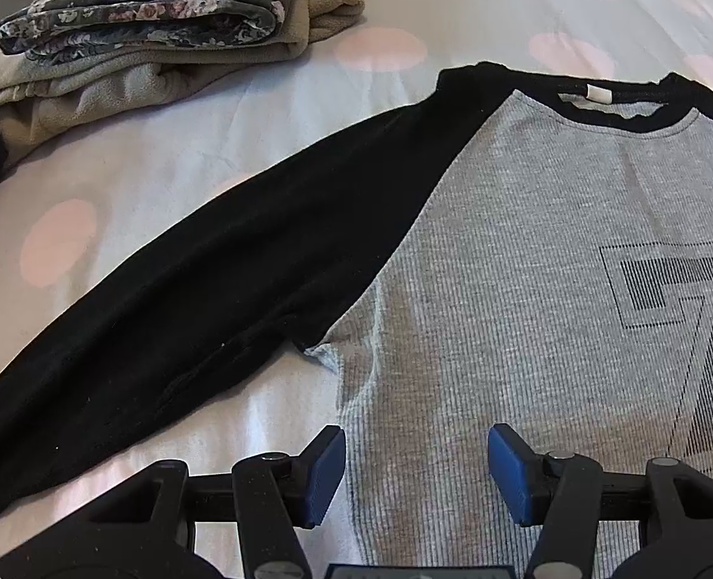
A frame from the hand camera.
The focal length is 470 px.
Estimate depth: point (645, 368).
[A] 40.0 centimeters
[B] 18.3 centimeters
[B]
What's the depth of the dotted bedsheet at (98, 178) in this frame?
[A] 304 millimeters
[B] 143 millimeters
[A]
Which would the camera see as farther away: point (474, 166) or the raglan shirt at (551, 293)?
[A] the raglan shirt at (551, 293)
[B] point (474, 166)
[B]
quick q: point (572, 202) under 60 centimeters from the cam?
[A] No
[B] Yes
[B]
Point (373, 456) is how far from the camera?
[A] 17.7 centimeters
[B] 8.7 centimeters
[A]
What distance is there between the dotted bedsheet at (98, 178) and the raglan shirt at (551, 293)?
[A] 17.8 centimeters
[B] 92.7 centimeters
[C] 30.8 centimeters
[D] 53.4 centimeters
[C]
